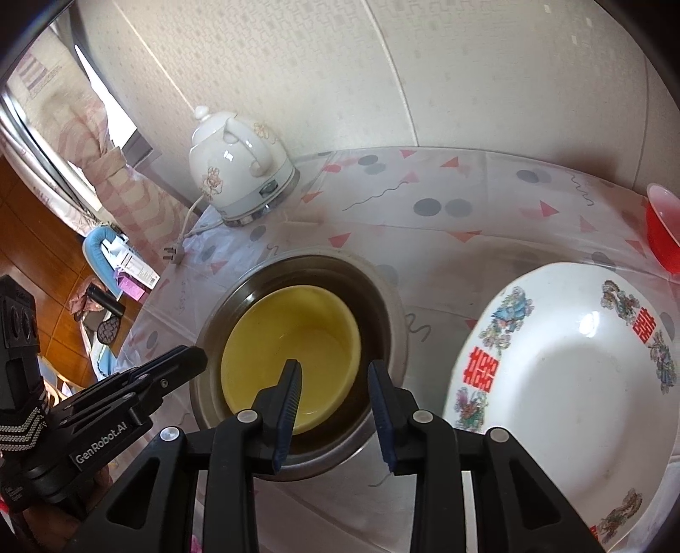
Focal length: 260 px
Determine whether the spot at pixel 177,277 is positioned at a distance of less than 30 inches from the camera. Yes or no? yes
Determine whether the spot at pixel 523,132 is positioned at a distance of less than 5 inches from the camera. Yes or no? no
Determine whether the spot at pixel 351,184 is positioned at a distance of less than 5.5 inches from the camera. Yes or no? no
